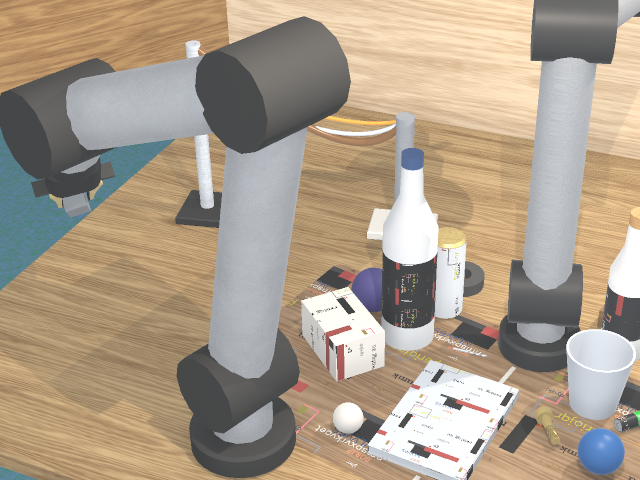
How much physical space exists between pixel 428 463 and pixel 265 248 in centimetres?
38.5

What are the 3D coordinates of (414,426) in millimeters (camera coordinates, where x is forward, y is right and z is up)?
(1432, 122, -242)

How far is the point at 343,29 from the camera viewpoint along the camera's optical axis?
214.8 centimetres

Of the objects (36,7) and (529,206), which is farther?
(36,7)

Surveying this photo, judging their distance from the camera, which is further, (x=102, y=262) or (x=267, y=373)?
(x=102, y=262)

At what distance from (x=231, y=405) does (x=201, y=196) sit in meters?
0.644

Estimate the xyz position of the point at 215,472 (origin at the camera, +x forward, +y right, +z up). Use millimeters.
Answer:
(1382, -131, -291)

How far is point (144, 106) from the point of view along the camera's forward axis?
3.685ft

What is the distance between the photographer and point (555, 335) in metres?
1.532

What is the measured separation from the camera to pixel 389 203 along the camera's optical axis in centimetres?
192.0

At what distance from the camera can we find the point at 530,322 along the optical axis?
4.982 ft

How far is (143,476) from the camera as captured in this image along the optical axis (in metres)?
1.388

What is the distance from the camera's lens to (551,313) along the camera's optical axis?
1492mm

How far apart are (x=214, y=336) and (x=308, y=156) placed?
821 millimetres

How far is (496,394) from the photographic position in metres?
1.480

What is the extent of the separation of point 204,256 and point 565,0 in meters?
0.753

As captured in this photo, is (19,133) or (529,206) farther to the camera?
(529,206)
